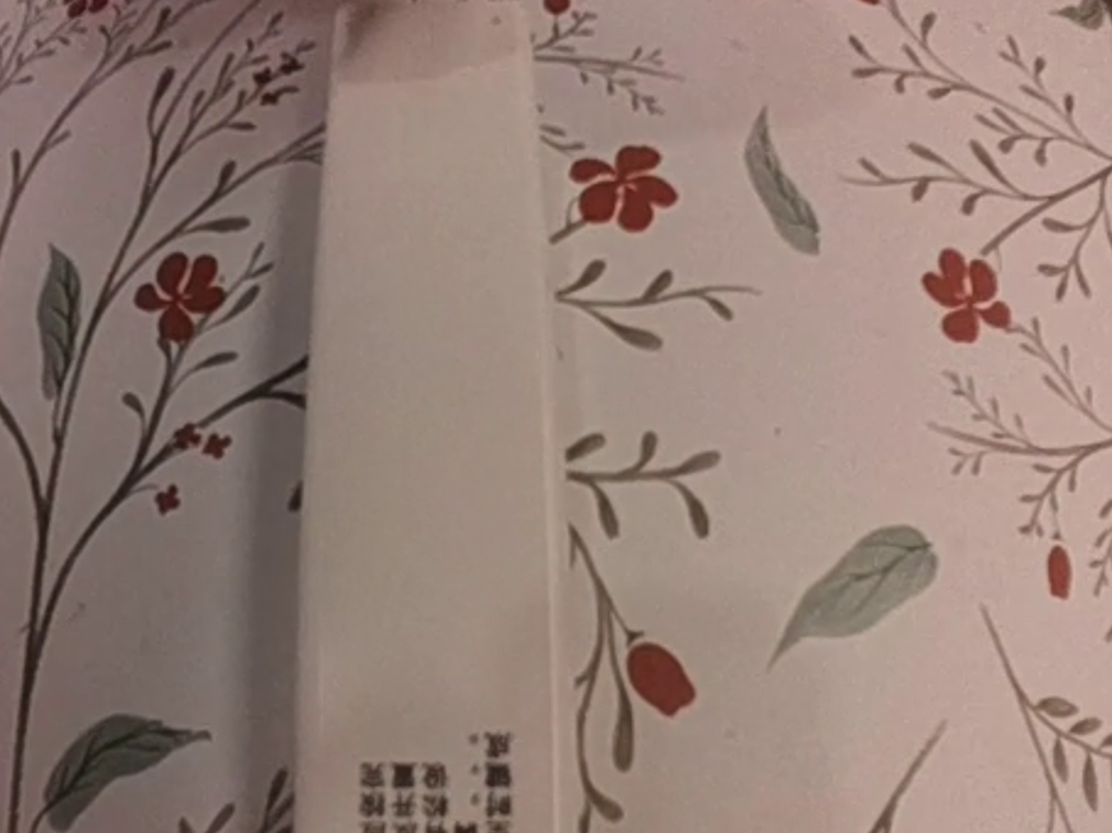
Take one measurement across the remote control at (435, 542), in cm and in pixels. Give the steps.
Physical size ~ 2.7 cm
Endpoints: (302, 542), (564, 542)
Size in the image = 564 - 302 = 262 px
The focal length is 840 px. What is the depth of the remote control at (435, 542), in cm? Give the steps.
Distance from the camera = focal length * physical size / size in the image = 840 * 2.7 / 262 = 8.7 cm
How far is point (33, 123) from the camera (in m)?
0.140
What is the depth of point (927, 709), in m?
0.102
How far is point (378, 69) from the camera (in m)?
0.105
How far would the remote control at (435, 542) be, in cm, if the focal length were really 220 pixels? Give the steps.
Distance from the camera = focal length * physical size / size in the image = 220 * 2.7 / 262 = 2.3 cm
